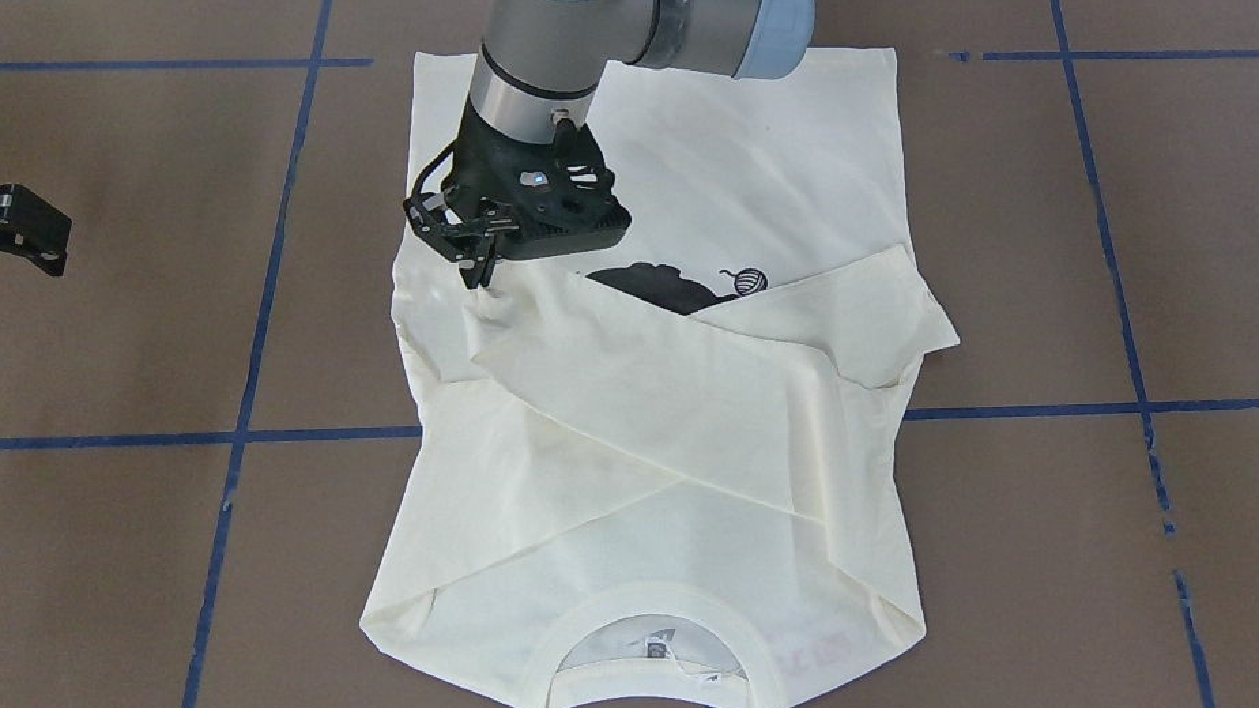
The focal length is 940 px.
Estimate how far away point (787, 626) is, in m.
0.760
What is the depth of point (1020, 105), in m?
0.996
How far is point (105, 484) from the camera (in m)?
0.789
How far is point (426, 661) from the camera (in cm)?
73.4
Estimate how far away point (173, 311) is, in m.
0.854
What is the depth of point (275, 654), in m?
0.741
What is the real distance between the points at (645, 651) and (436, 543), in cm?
19.5
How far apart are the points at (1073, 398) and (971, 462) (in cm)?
11.4
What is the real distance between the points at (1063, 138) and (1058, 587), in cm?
45.6
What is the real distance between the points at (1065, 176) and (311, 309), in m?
0.741
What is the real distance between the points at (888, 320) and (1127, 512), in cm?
26.7
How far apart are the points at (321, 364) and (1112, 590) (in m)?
0.716
